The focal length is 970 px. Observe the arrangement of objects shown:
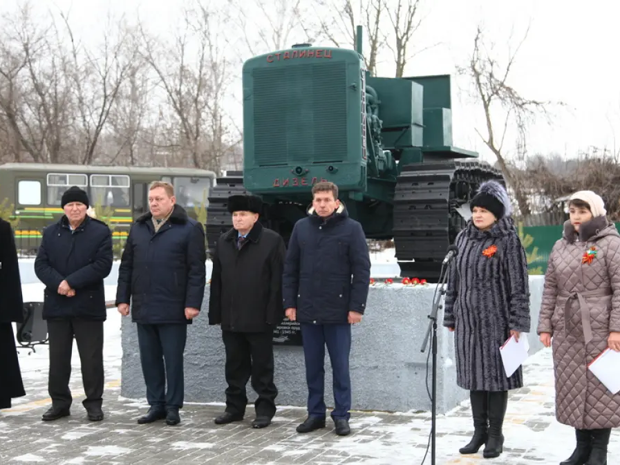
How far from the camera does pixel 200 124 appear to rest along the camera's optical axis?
1609 inches

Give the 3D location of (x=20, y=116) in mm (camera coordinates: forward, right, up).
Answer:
(38787, -11673, 4680)

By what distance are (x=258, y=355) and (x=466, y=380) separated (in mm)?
1839

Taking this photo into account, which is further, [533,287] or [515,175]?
[515,175]

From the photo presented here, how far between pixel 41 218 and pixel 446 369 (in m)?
23.1

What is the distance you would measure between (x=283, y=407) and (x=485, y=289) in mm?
2657

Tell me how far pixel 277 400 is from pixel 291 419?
2.13 ft

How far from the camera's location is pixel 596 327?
18.6ft

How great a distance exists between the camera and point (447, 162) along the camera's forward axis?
35.7ft

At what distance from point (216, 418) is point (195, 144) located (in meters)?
33.3

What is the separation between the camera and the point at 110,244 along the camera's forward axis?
7.71 m

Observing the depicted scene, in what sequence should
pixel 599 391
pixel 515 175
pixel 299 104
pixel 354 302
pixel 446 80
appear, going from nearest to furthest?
pixel 599 391 → pixel 354 302 → pixel 299 104 → pixel 446 80 → pixel 515 175

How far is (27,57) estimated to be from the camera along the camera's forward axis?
123 ft

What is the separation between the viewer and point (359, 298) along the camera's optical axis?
6.92 metres

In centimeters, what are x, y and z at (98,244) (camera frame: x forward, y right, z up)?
(767, -168, -10)

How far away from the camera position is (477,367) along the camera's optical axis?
6144 millimetres

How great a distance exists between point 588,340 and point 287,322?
3.12 meters

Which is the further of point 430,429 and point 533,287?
point 533,287

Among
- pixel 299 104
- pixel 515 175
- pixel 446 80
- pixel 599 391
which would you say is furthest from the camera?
pixel 515 175

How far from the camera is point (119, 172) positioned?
30423mm

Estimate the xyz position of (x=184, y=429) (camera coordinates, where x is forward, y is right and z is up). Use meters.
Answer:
(7.21, -0.94, -1.47)

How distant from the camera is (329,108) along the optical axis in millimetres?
9964

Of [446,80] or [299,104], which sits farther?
[446,80]
